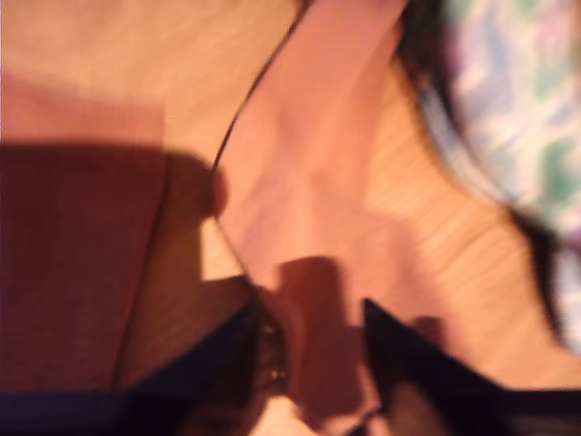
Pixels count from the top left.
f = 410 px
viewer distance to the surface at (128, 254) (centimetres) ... 15.0
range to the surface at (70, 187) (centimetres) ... 14.9
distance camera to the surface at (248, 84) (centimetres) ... 18.2
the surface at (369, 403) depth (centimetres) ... 15.5
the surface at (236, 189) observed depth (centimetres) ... 16.6
